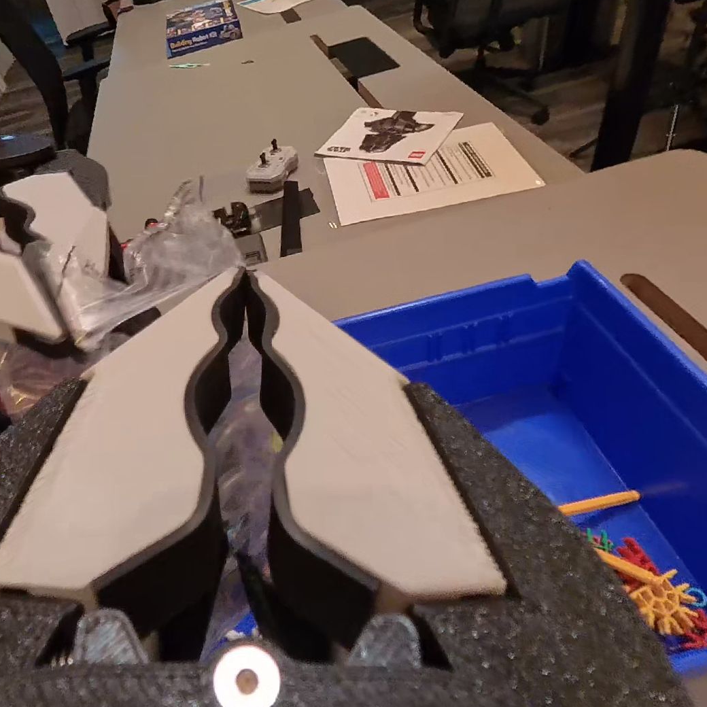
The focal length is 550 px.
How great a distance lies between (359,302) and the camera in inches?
20.33

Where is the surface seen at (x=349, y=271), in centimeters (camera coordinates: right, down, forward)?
(-1.1, -8.4, 54.7)

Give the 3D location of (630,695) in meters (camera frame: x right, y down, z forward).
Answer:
(0.026, 0.033, 0.062)

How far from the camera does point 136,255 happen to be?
0.460ft

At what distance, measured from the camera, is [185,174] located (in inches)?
37.48

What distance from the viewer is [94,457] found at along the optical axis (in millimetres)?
74

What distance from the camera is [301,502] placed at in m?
0.07

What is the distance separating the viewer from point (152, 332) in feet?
0.33

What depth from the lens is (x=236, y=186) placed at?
0.89 metres

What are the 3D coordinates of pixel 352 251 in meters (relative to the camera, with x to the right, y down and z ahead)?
(-0.009, -0.108, 0.567)

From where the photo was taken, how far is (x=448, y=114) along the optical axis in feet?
3.20

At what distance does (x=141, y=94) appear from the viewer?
1.29 m
